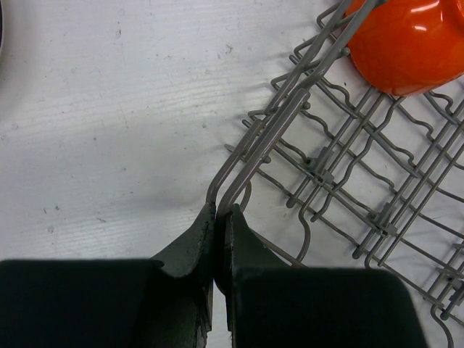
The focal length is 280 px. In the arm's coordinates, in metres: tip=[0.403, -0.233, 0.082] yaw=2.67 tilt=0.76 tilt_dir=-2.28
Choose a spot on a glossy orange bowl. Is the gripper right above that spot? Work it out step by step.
Glossy orange bowl: at (407, 47)
Going straight down, the gripper lands at: (220, 222)
Error right in the picture ≈ 0.124 m
Error up in the picture ≈ 0.104 m
Picture right, in the arm's axes = (cos(yaw), sin(yaw)) = (cos(2.67), sin(2.67)) = (-0.891, 0.454)
Picture up, in the arm's axes = (-sin(yaw), cos(yaw)) = (-0.454, -0.891)
Move = error right × picture right + error up × picture up = 0.124 × (-0.891, 0.454) + 0.104 × (-0.454, -0.891) = (-0.158, -0.036) m
New position = tip + move = (0.403, -0.233) + (-0.158, -0.036) = (0.245, -0.269) m
Length of the move = √((-0.158)² + (-0.036)²) = 0.162 m
Lined up (within 0.02 m)? 0.162 ≥ 0.02, so no
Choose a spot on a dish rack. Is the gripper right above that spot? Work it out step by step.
Dish rack: at (387, 221)
Going straight down, the gripper lands at: (220, 222)
Error right in the picture ≈ 0.163 m
Error up in the picture ≈ -0.026 m
Picture right, in the arm's axes = (cos(yaw), sin(yaw)) = (cos(2.67), sin(2.67)) = (-0.891, 0.454)
Picture up, in the arm's axes = (-sin(yaw), cos(yaw)) = (-0.454, -0.891)
Move = error right × picture right + error up × picture up = 0.163 × (-0.891, 0.454) + (-0.026) × (-0.454, -0.891) = (-0.133, 0.097) m
New position = tip + move = (0.403, -0.233) + (-0.133, 0.097) = (0.270, -0.136) m
Length of the move = √((-0.133)² + 0.097²) = 0.165 m
Lined up (within 0.02 m)? 0.165 ≥ 0.02, so no
